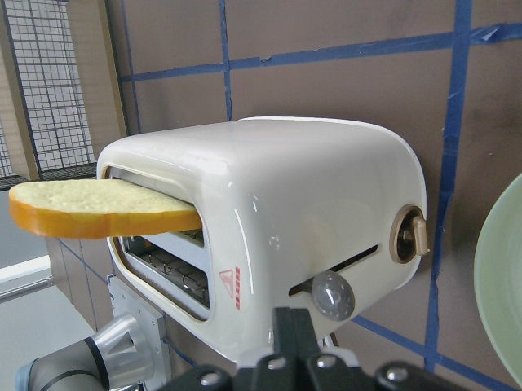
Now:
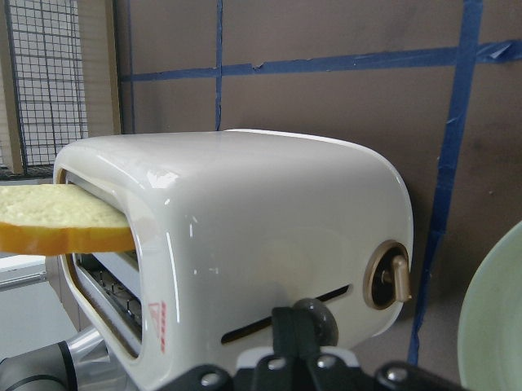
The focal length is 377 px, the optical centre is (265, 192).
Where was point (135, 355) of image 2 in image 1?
[203, 319]
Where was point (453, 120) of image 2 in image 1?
[454, 95]
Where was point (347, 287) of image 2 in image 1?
[376, 247]
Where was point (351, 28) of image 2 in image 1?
[354, 20]
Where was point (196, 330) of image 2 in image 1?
[269, 287]
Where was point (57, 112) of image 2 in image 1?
[58, 117]
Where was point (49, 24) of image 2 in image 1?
[41, 30]
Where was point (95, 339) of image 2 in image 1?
[120, 331]
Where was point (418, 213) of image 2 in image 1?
[427, 179]
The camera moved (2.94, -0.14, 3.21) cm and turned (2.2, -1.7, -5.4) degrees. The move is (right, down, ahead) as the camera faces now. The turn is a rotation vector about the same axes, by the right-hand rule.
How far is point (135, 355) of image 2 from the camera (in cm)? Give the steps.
Match in image 1: (203, 319)
Lens distortion: small
Corrected for the turn = (203, 319) rotated by (-2.2, 1.7, 5.4) degrees = (201, 329)
Disparity in x = 201 - 135 = 66 px
Pixels from centre = 201 - 265 = -64 px
Depth = (focal length × move right - pixels from centre × move ahead) / disparity = (377 × 2.94 - (-64) × 3.21) / 66 = (1108.38 - (-205.44)) / 66 = 1313.82 / 66 = 19.9 cm
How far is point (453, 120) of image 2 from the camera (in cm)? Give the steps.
Match in image 1: (454, 95)
Lens distortion: small
Corrected for the turn = (454, 95) rotated by (-2.2, 1.7, 5.4) degrees = (474, 128)
Disparity in x = 474 - 453 = 21 px
Pixels from centre = 474 - 265 = 209 px
Depth = (focal length × move right - pixels from centre × move ahead) / disparity = (377 × 2.94 - 209 × 3.21) / 21 = (1108.38 - 670.89) / 21 = 437.49 / 21 = 20.8 cm
